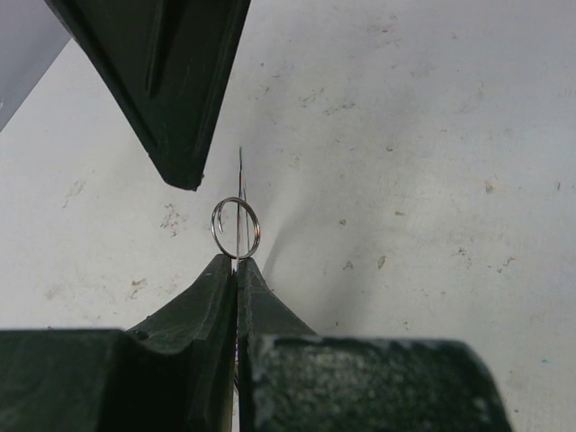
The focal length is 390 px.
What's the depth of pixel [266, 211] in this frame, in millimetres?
340 mm
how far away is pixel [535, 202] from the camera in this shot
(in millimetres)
290 mm
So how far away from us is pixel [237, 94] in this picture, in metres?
0.423 m
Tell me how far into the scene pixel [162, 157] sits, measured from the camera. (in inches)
5.2 in
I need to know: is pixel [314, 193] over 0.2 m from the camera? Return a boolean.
true
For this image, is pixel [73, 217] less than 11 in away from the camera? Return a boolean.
false
